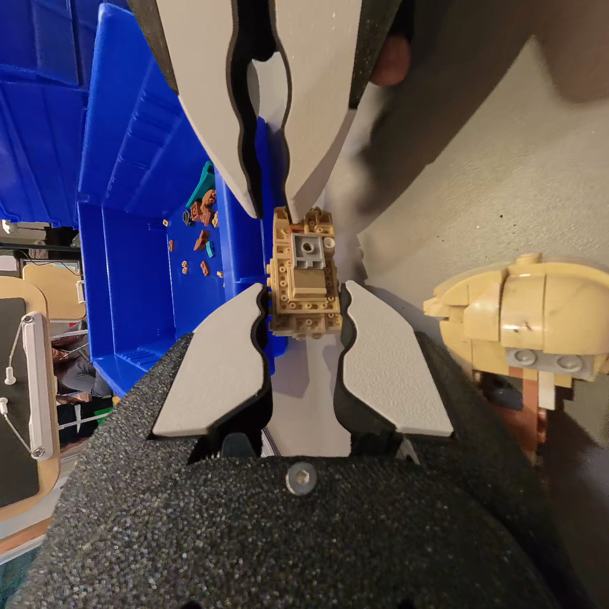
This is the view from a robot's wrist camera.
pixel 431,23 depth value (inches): 4.5
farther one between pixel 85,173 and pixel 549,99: pixel 85,173
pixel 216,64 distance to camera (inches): 3.5
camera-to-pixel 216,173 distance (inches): 6.4
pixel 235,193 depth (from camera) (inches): 5.0
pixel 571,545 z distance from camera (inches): 3.6
